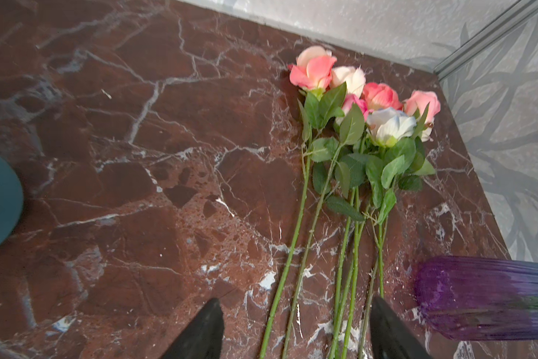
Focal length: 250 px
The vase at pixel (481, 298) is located 33.1 cm from the end effector's fingertips.
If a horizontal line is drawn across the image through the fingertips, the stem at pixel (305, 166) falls above it.
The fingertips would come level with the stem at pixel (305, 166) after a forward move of 25.8 cm.
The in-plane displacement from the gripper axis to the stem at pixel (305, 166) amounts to 1.8 cm right and 6.6 cm down.
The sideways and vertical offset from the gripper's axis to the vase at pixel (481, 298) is 23.5 cm right and 18.4 cm down.
